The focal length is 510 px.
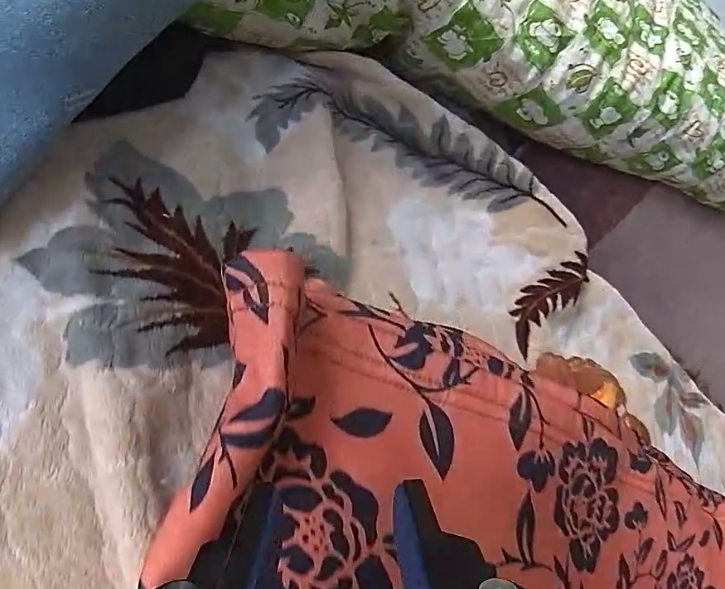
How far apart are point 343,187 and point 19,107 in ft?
0.644

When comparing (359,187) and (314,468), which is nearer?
(314,468)

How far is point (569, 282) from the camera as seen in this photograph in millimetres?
406

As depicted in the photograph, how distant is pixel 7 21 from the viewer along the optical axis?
16.7 cm

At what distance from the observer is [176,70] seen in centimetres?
28.6

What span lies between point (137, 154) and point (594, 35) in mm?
327

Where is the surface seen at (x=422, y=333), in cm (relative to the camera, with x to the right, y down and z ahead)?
(3.0, 1.9, 25.8)

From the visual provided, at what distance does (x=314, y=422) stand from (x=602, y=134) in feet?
1.095

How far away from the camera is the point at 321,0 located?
0.292m

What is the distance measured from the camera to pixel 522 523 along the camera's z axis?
237mm

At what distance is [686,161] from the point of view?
0.387m

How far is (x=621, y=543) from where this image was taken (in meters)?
0.289

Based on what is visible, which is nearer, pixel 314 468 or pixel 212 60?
pixel 314 468

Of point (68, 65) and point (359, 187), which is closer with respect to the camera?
point (68, 65)

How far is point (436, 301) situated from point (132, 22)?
0.784ft

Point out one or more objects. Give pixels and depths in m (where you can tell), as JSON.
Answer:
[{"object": "mauve cushion", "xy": [704, 296]}, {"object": "green checked pillow", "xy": [538, 6], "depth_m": 0.314}, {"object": "blue cushion", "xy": [83, 6], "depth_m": 0.181}]

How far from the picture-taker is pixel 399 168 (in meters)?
0.356

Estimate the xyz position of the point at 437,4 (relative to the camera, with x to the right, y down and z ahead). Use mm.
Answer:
(51, -191, 299)
